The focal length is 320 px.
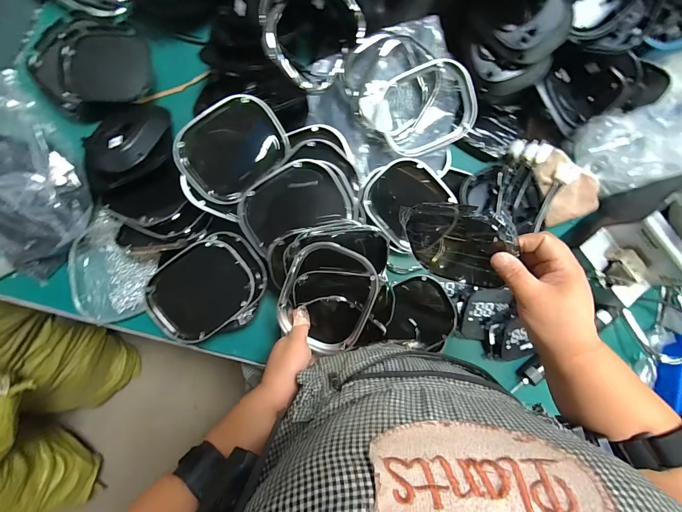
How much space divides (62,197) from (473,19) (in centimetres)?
62.1

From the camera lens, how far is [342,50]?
0.488 m

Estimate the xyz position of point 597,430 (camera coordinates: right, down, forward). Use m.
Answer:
(0.227, 0.155, 0.280)

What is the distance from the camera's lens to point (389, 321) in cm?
45.8

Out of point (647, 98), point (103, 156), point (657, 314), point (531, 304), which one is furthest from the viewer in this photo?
point (657, 314)

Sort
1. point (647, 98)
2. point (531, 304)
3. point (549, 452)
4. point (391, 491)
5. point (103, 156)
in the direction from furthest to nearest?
point (647, 98), point (103, 156), point (531, 304), point (549, 452), point (391, 491)

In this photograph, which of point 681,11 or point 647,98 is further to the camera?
point 681,11

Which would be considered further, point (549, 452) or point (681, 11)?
point (681, 11)

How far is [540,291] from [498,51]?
374mm

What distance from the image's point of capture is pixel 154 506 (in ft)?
0.884

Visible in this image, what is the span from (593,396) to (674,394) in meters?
0.464

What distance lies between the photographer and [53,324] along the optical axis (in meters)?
0.837

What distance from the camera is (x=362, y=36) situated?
1.559ft

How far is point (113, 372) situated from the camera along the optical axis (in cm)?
112.6

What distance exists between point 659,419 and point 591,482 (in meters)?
0.162

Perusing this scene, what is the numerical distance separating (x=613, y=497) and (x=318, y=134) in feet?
1.562

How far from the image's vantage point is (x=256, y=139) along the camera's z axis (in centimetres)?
51.7

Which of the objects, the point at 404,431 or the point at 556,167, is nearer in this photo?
the point at 404,431

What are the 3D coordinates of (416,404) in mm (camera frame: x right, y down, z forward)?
(58, 115, 245)

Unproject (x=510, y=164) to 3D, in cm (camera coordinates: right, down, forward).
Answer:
(28.8, -15.6, 53.7)

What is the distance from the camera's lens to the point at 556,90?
507mm

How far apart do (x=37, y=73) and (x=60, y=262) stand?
281 millimetres

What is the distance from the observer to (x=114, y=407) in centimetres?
125.1
